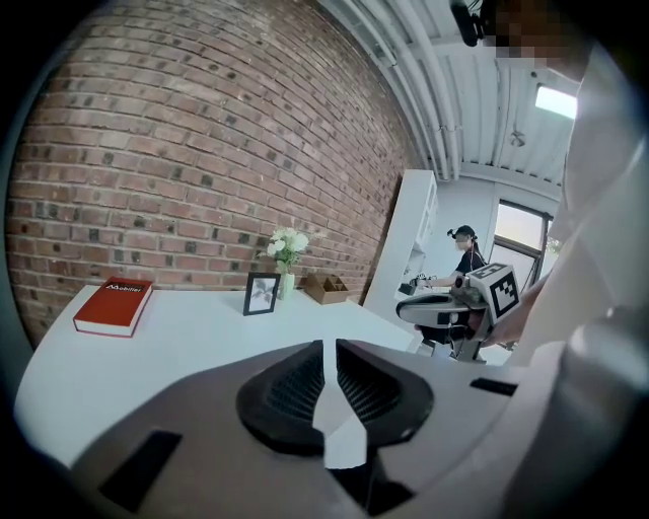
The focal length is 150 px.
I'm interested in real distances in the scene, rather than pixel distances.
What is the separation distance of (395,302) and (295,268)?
913 millimetres

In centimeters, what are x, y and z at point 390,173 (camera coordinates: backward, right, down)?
(-119.3, 56.9, -76.8)

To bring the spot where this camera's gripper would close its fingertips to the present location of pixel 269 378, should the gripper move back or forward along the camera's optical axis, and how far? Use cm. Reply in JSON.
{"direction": "back", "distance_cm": 5.1}

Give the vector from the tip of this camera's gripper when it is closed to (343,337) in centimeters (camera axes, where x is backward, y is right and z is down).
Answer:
(-41.4, 5.3, 22.7)

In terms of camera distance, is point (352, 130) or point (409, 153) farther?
point (409, 153)

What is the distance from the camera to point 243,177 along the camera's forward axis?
491mm

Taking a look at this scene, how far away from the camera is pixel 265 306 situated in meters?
0.510

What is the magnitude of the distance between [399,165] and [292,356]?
1.688m

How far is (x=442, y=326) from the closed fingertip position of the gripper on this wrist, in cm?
17.9

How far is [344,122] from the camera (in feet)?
2.285

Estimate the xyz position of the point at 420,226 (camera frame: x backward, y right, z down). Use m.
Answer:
(-1.134, 0.772, -0.280)

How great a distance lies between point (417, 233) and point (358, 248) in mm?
514

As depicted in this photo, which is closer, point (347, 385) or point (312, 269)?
point (347, 385)

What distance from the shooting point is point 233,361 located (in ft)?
0.925

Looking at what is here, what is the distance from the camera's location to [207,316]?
1.252ft

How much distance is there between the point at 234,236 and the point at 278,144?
0.418 metres

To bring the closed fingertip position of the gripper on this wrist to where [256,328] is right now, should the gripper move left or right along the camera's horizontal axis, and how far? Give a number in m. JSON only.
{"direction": "left", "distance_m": 0.222}

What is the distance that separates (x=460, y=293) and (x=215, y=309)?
2.102 feet

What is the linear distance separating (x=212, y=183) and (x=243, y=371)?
59.8 centimetres

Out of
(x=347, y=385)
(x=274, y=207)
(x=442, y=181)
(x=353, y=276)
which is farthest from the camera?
(x=442, y=181)

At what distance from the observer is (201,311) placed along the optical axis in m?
0.389

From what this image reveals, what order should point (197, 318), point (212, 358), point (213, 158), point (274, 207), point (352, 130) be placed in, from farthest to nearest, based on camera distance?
point (352, 130) → point (274, 207) → point (213, 158) → point (197, 318) → point (212, 358)

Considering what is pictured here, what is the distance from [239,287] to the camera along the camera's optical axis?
0.608 m

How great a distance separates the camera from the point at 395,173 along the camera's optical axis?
1251 millimetres

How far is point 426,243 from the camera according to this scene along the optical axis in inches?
61.96

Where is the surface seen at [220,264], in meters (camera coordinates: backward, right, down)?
(-0.527, -0.412, 0.014)

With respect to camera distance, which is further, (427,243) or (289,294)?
(427,243)
